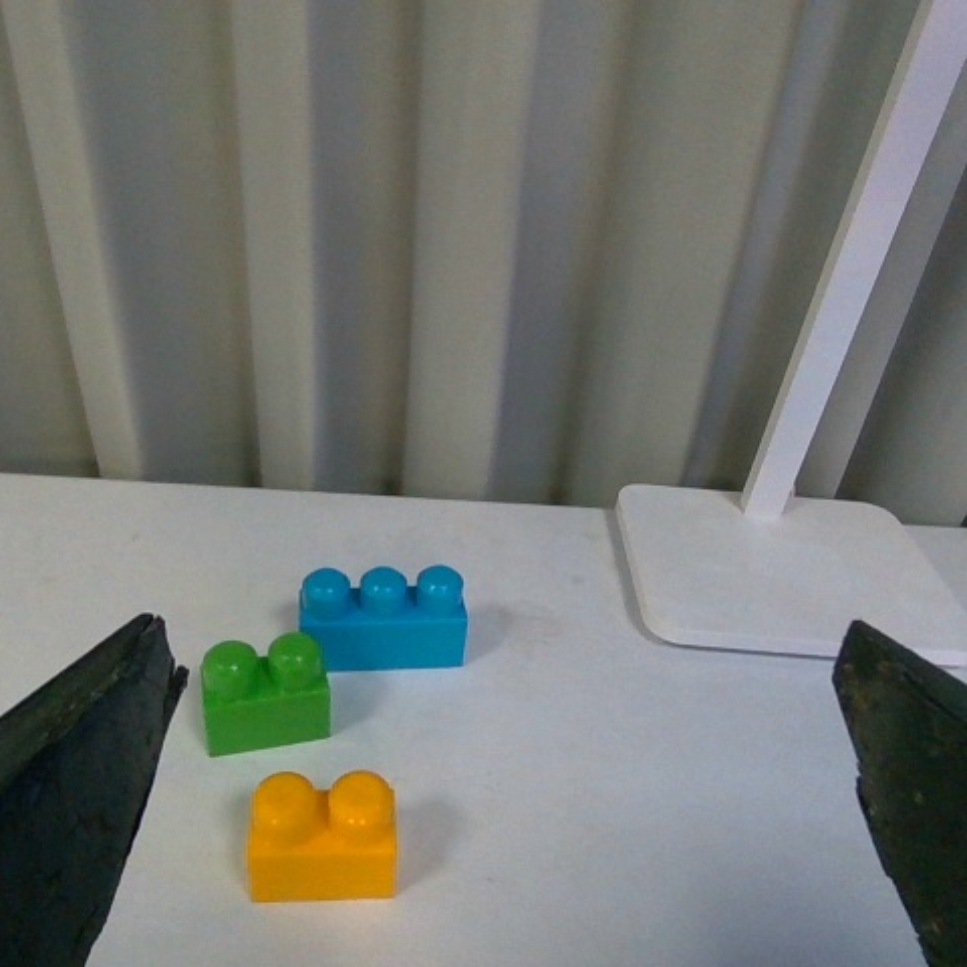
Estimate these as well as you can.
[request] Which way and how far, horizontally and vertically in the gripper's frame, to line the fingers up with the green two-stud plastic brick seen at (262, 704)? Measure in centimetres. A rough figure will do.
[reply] Left: 9 centimetres; down: 23 centimetres.
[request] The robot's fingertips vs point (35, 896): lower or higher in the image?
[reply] Higher.
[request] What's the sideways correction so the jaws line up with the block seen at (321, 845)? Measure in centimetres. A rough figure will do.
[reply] Left: 5 centimetres.
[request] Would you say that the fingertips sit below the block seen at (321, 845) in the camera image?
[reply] No.
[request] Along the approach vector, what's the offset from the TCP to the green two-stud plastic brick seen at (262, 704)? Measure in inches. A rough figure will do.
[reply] 9 inches.
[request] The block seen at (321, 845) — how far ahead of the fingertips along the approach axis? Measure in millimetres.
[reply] 143 millimetres.
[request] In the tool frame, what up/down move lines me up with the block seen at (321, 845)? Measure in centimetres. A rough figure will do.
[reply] Down: 23 centimetres.
